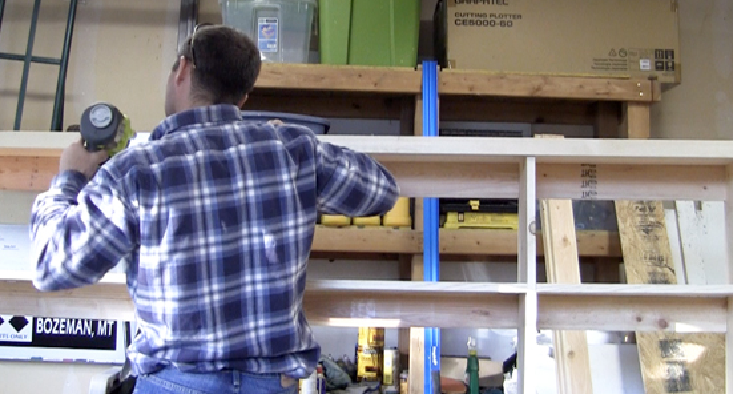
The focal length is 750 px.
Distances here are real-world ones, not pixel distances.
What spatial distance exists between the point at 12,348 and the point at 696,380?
2.72m

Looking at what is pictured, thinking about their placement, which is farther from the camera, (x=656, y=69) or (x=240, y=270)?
(x=656, y=69)

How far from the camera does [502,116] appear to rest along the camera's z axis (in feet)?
10.7

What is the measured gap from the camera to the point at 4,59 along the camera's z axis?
3.13m

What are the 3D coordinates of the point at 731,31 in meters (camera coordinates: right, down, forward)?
(1.65, -0.75, 3.41)

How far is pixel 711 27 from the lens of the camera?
3398 millimetres

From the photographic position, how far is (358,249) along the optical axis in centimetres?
276

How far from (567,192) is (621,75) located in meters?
1.24

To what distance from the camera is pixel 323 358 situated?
302cm

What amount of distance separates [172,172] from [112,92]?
2.21m

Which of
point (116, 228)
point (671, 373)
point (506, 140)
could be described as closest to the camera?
point (116, 228)

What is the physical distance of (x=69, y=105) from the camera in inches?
126

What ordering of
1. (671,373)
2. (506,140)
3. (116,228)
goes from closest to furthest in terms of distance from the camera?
(116,228) → (506,140) → (671,373)

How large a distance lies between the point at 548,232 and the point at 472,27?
842 mm

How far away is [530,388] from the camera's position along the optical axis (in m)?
1.75

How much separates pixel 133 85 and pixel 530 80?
1684 millimetres

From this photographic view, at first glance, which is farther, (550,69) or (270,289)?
(550,69)

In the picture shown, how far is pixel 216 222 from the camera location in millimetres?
1219

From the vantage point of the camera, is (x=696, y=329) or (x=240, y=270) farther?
(x=696, y=329)

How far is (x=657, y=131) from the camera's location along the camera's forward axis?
3324mm

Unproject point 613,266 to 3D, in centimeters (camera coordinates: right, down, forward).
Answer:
(102, 29, 310)

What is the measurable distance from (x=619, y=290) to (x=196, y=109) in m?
1.03

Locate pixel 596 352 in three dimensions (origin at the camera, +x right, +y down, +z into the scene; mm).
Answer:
(872, 587, 2853)
